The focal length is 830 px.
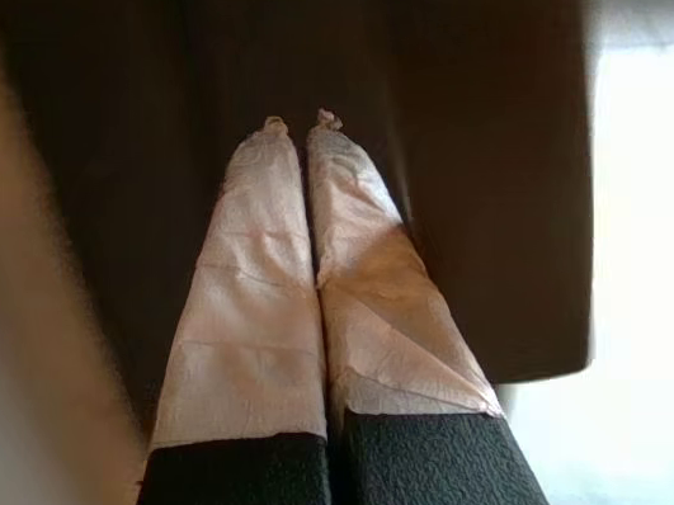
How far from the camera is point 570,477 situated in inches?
45.16

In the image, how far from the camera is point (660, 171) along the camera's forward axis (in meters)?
1.494

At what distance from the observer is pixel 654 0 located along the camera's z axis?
176.2 cm

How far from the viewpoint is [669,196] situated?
1463 mm

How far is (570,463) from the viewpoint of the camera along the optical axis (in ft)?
3.826
